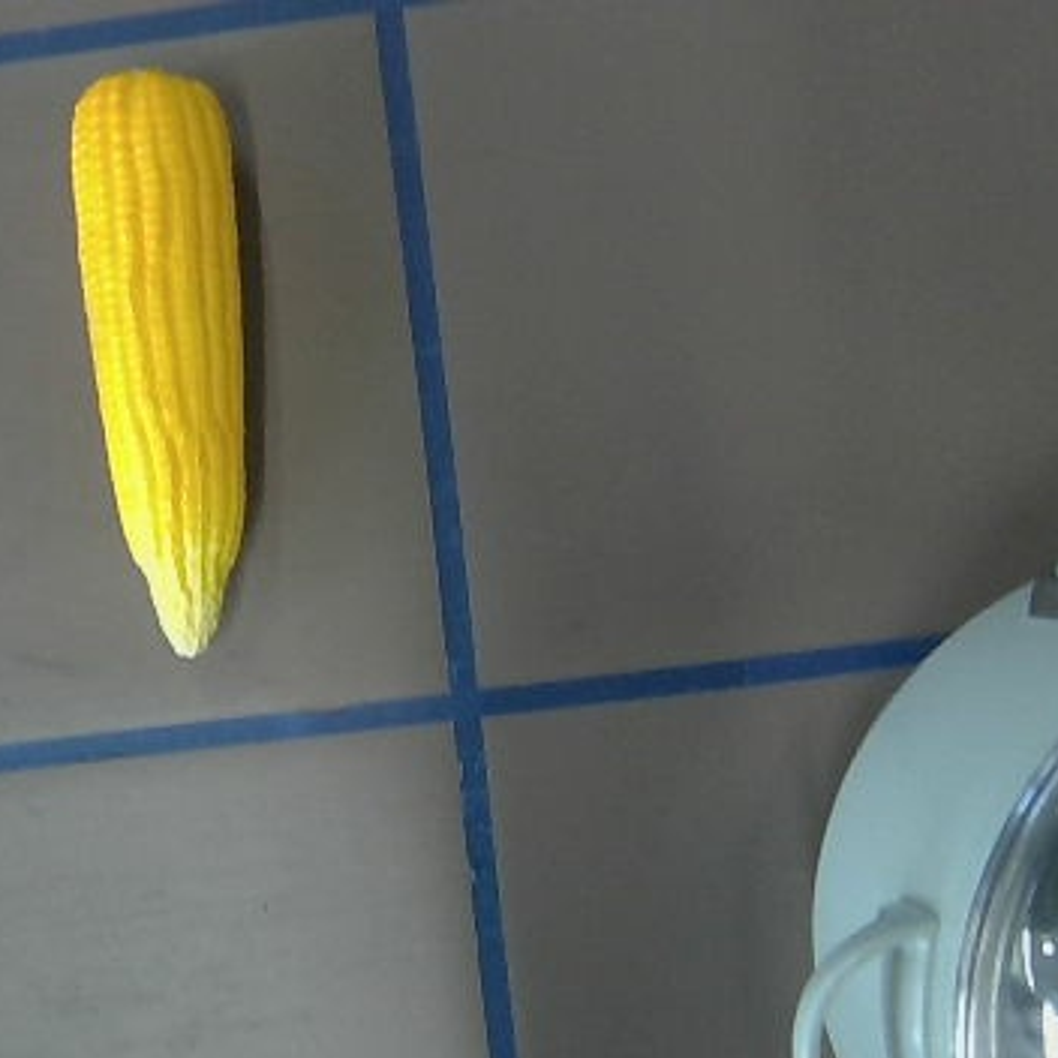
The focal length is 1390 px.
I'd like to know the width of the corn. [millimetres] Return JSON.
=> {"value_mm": 47}
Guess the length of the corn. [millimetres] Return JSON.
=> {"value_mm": 181}
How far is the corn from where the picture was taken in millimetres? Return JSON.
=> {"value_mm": 426}
